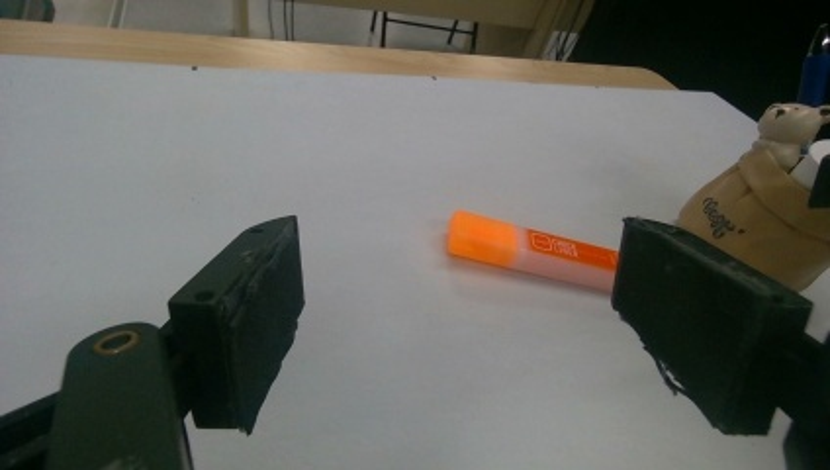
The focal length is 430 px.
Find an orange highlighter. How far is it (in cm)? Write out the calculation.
Position in the image: (488, 239)
Endpoints: (527, 270), (536, 232)
Size in the image = sqrt((536 - 527)^2 + (270 - 232)^2) = 39 px
Actual size ≈ 2.3 cm
Distance = focal length * actual size / size in the image = 430 * 2.3 / 39 = 25.4 cm
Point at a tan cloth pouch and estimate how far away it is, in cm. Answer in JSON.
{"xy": [748, 212], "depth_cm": 25.0}
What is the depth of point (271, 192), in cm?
24.6
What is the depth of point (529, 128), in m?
0.369
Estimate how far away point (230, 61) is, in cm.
37.4
